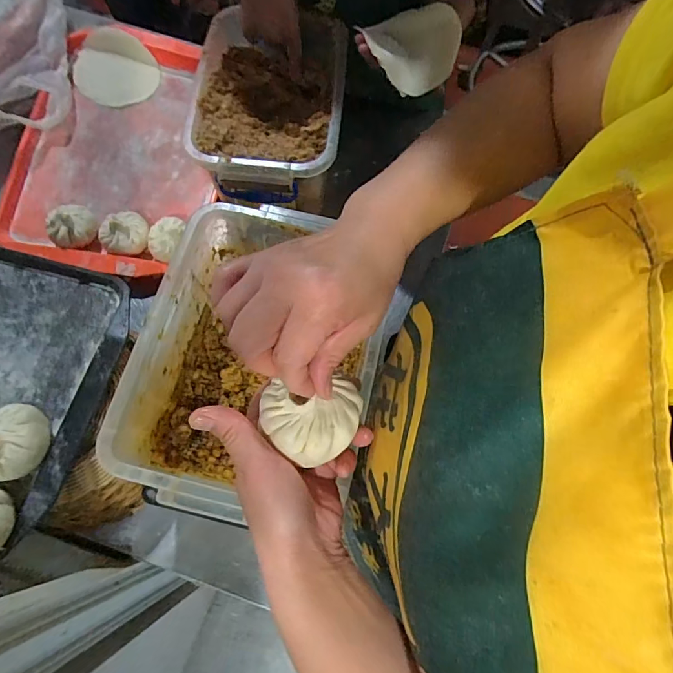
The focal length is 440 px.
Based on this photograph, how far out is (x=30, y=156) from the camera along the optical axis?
64.9 cm

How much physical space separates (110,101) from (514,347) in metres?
0.75

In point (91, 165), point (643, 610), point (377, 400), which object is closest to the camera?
point (643, 610)

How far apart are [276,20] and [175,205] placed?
0.946 ft

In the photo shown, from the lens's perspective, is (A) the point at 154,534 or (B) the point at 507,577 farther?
(A) the point at 154,534

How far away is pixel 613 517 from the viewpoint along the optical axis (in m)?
0.14

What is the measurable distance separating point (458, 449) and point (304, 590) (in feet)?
0.41

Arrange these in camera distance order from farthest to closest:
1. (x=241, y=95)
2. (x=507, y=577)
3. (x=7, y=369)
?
(x=241, y=95) → (x=7, y=369) → (x=507, y=577)

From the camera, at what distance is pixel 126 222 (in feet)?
1.95

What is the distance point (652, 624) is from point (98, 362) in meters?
0.45

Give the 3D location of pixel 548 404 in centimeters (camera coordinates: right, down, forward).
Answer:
(8.6, 2.8, 17.8)

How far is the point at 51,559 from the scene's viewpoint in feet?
1.56

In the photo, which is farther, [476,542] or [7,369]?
[7,369]

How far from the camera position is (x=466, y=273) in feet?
0.79

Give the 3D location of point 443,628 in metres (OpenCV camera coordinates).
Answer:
(0.043, 0.118, 0.176)

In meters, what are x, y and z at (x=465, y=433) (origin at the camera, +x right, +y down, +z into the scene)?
(0.060, 0.045, 0.203)

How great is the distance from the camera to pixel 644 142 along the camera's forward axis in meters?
0.18

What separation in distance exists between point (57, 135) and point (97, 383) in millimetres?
450

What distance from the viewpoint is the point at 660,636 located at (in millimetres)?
119

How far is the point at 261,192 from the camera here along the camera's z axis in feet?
1.78

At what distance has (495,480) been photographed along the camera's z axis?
7.21 inches

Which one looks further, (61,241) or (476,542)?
(61,241)

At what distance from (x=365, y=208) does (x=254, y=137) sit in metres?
0.32
